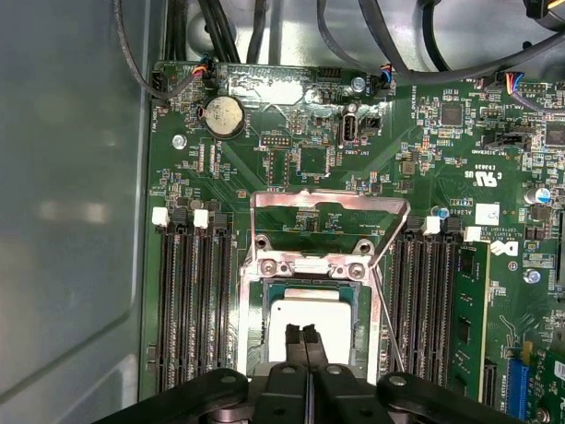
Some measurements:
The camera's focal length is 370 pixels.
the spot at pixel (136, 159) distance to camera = 19.2 cm
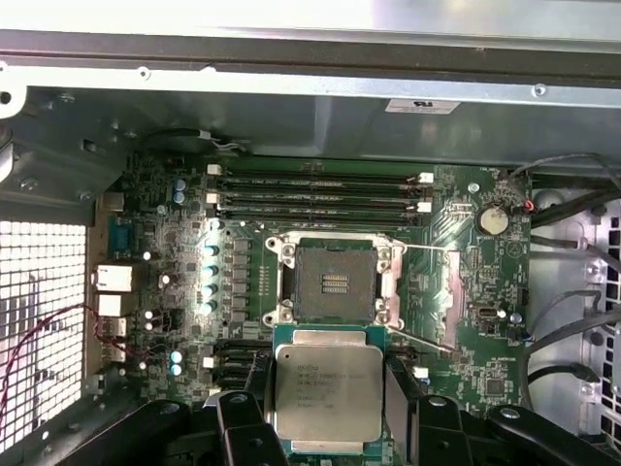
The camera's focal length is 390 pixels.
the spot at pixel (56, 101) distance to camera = 16.7 cm
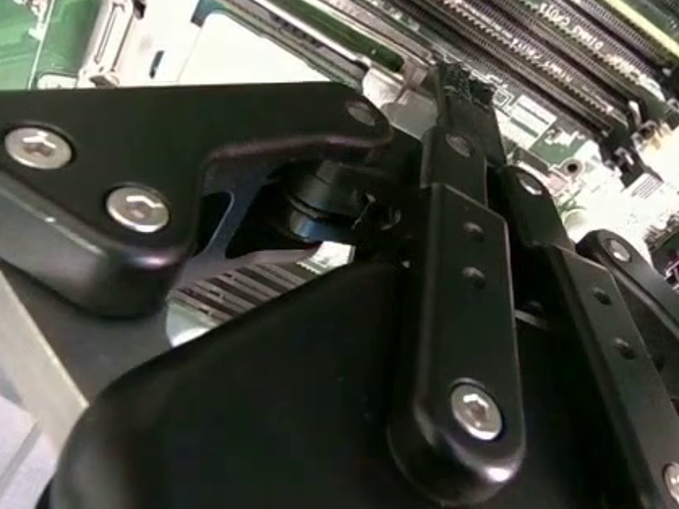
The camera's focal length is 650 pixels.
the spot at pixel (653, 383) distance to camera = 8.5 cm
